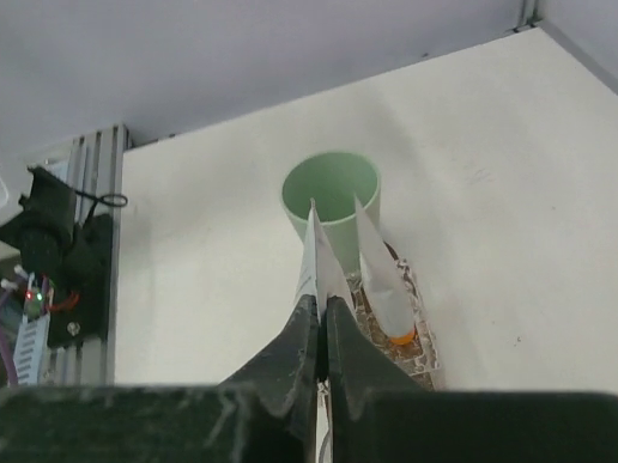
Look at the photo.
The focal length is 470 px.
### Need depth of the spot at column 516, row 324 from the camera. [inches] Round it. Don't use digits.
eighteen inches

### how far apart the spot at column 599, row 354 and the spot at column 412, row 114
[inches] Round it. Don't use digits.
sixteen inches

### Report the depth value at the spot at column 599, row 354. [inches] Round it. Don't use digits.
sixteen inches

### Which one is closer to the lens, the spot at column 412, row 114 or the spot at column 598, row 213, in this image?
the spot at column 598, row 213

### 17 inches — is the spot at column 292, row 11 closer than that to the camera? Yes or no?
no

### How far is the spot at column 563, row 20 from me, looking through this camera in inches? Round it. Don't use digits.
twenty-nine inches

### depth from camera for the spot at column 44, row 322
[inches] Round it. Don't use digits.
twenty-three inches

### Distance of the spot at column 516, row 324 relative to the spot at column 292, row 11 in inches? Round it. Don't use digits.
twenty-two inches

